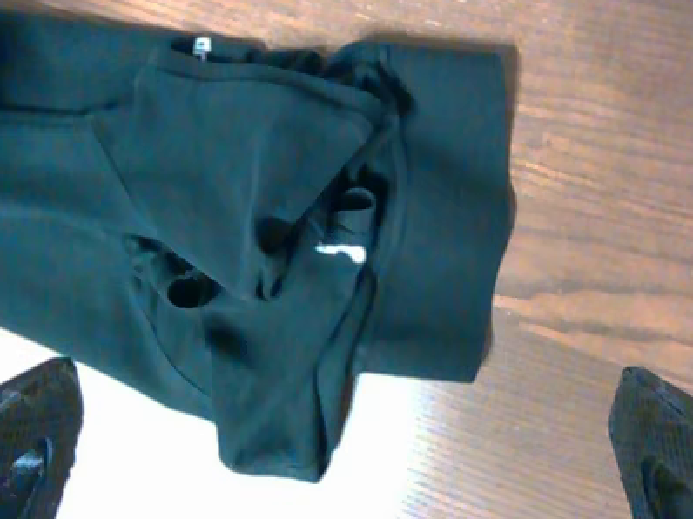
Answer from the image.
the dark cloth at (222, 216) left or right of hand ... left
left/right shift for the ribbed hem at (430, 312) (millimeters; count right as positive) ... 46
remaining stroke from fingertips to the ribbed hem at (430, 312) (millimeters) ... 191
remaining TCP advance to the dark cloth at (222, 216) (millimeters) ... 192
